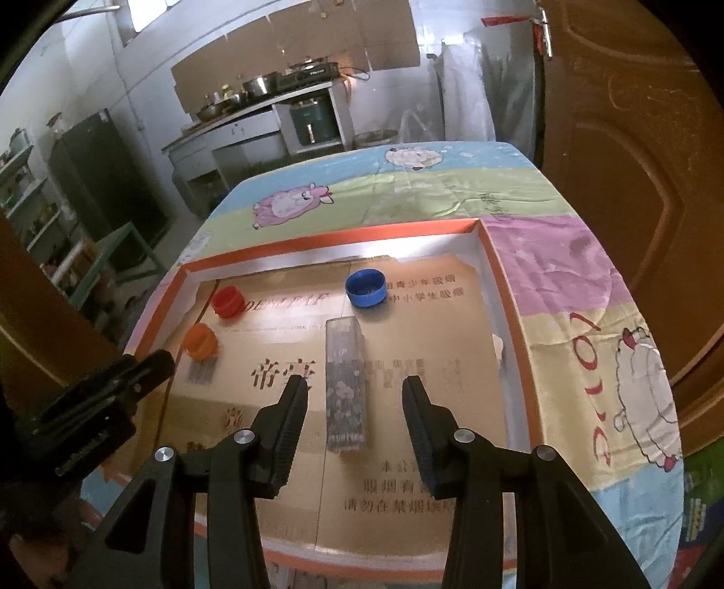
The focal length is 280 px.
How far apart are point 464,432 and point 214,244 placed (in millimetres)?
367

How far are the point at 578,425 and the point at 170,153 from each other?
2163mm

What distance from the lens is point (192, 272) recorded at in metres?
0.268

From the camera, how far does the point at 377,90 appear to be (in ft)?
4.593

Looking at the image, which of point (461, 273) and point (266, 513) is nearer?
point (266, 513)

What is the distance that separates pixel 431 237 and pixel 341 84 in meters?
1.646

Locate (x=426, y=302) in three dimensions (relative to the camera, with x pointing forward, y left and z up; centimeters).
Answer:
(19.4, -4.9, 0.6)

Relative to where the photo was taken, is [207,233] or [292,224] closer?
[292,224]

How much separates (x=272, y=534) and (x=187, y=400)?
0.405 ft

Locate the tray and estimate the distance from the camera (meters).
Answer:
(507,290), 0.153 meters

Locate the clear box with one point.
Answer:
(345, 385)

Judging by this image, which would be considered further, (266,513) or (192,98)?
(192,98)

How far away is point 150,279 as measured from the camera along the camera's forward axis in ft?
4.625

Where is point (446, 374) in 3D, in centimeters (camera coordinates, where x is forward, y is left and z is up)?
(15.8, -5.3, -3.8)

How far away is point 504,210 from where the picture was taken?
255mm

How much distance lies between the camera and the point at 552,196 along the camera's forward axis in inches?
10.24

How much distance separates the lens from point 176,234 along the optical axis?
6.613 ft

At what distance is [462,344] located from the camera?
16.7 centimetres

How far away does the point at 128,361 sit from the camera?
15.9 centimetres
